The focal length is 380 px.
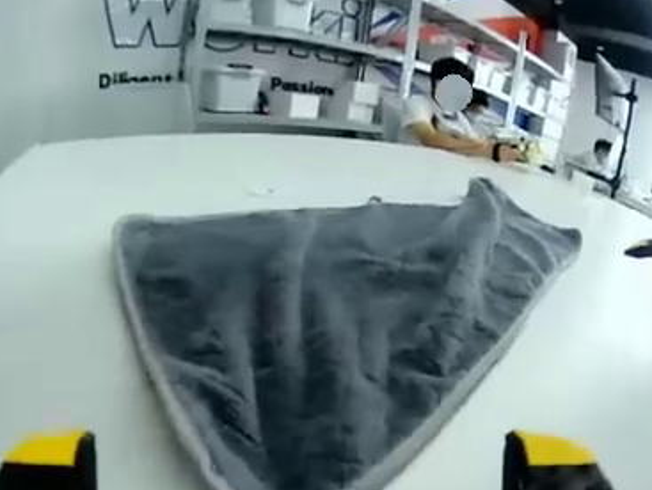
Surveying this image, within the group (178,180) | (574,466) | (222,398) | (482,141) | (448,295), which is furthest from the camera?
(482,141)

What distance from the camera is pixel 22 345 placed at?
18.2 centimetres

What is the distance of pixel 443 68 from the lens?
1720mm

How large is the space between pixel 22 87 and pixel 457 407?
2.770 m

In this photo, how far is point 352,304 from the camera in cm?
27.3

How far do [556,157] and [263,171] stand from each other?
5.280 meters

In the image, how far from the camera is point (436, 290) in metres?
0.309

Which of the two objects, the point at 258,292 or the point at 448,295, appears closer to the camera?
the point at 258,292

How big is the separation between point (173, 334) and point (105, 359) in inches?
1.88

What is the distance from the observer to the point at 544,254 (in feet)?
1.473

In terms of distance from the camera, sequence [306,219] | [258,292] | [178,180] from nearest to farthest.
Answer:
[258,292], [306,219], [178,180]

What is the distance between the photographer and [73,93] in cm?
197.5

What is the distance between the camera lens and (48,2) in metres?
1.551

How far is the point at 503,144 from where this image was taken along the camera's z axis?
4.649ft

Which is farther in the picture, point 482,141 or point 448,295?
point 482,141

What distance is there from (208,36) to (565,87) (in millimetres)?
4579

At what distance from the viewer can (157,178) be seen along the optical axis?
556mm

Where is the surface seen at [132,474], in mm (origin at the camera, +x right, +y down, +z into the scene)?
(-89, 104, 131)

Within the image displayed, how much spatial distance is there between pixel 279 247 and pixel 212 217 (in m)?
0.101

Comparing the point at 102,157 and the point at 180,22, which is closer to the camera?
the point at 102,157

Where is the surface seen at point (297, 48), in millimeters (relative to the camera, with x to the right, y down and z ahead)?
(-223, -1626, 2787)

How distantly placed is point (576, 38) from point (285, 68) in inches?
169.87

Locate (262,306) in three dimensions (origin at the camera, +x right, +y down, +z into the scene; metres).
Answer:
(-0.044, 0.042, 0.253)
